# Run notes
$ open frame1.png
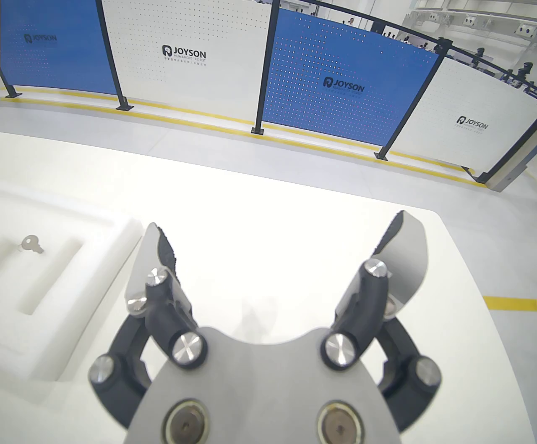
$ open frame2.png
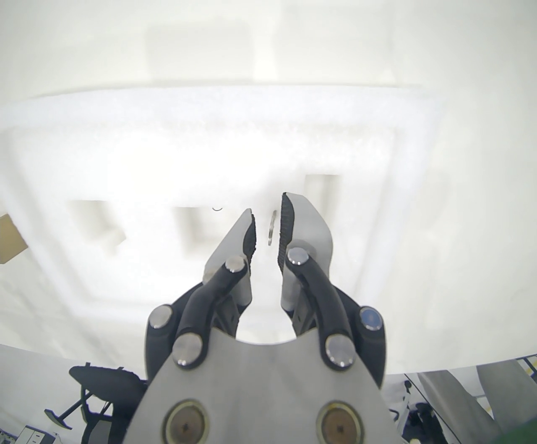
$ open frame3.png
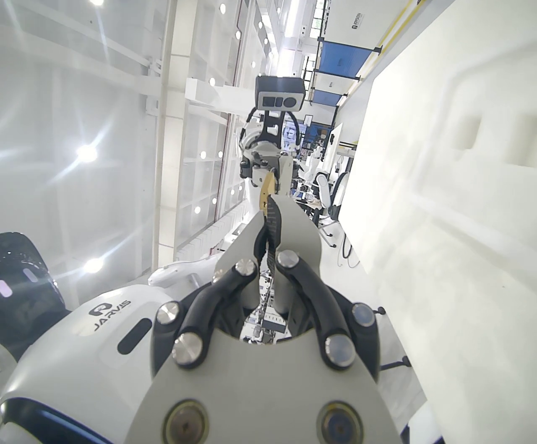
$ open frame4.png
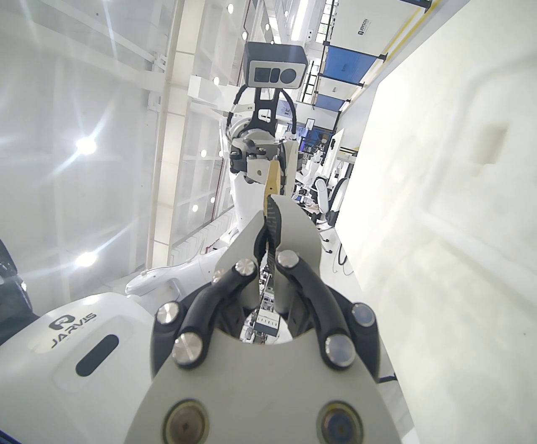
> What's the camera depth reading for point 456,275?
23 cm
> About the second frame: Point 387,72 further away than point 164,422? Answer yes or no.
yes
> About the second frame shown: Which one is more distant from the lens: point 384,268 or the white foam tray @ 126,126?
point 384,268
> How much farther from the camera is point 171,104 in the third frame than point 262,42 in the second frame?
344 cm
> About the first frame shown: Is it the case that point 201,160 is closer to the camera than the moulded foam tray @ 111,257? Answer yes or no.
no
